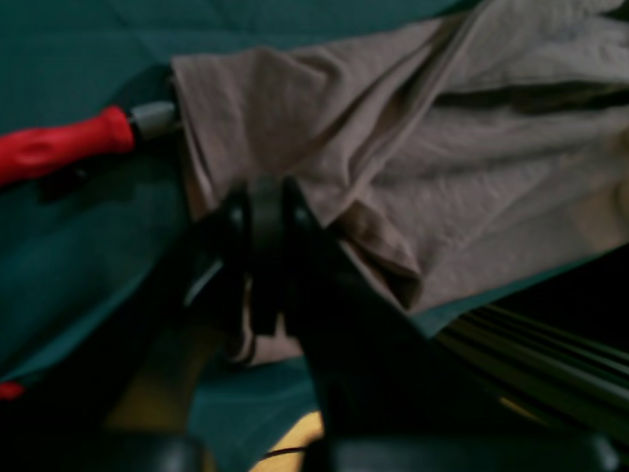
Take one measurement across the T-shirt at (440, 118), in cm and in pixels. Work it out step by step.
Actual span ≈ 16.0 cm
Opposite edges: (418, 22), (480, 291)
Span in the image = √((480 − 418)² + (291 − 22)²) = 276 px
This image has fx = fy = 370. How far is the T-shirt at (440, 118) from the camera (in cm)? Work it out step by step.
Distance = focal length × actual span / span in the image = 370 × 16.0 / 276 = 21.4 cm
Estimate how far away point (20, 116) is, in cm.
12.9
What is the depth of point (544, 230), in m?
0.247
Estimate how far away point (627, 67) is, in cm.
22.3
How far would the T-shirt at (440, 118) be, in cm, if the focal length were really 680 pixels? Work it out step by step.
Distance = focal length × actual span / span in the image = 680 × 16.0 / 276 = 39.4 cm
